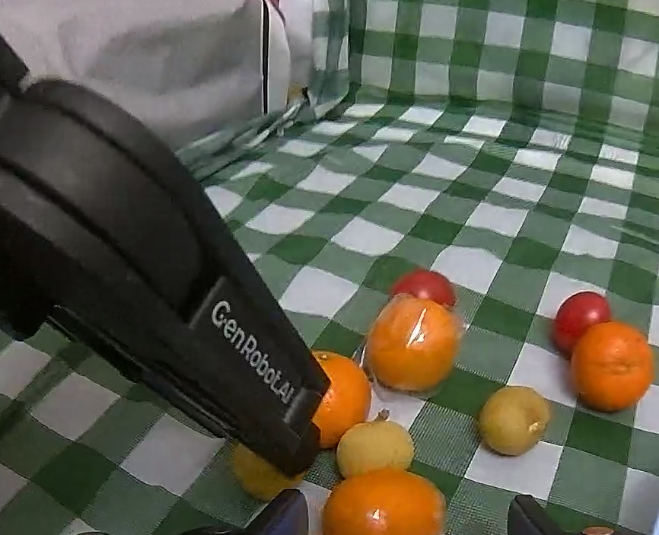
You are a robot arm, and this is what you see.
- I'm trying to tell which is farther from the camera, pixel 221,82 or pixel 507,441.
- pixel 221,82
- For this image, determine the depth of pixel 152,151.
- 0.068 m
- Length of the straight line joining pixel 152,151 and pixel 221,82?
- 0.413 m
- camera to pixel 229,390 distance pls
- 0.090 m
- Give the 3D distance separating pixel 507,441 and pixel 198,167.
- 0.310 m
